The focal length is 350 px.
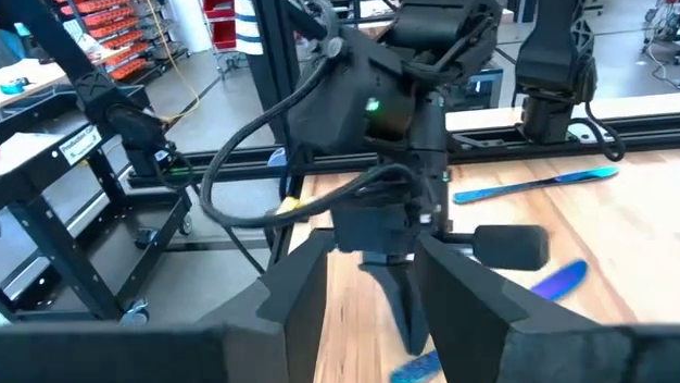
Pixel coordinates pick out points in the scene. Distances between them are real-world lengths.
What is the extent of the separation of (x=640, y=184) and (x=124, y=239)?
1925mm

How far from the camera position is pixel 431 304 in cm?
9.2

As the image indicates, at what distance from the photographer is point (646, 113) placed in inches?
22.46

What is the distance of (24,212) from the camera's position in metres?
1.035

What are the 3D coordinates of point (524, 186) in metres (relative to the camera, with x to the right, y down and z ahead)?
(0.237, -0.006, 0.452)

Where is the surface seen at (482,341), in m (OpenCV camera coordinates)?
(0.027, 0.029, 0.068)

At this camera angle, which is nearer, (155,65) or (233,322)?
(233,322)

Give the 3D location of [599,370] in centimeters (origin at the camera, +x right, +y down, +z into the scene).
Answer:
(3.1, 2.1, 4.2)

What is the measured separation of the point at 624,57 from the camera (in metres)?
3.471

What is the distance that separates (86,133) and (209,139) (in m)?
1.703

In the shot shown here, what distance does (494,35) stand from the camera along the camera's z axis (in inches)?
9.73

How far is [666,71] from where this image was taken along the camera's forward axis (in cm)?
308.2

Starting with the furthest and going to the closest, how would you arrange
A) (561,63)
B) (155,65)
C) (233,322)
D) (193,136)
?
(155,65) → (193,136) → (561,63) → (233,322)

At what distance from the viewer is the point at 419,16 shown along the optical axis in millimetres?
255

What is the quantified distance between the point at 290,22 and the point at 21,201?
1078 millimetres

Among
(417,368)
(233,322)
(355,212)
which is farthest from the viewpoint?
(417,368)

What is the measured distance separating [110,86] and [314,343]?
0.547m

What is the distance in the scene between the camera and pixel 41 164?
3.574 ft

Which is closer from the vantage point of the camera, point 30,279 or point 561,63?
point 561,63

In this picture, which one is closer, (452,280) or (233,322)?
(233,322)

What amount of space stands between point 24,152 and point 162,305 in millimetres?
789

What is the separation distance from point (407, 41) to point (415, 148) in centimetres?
8.0

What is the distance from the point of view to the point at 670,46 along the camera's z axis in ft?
11.513
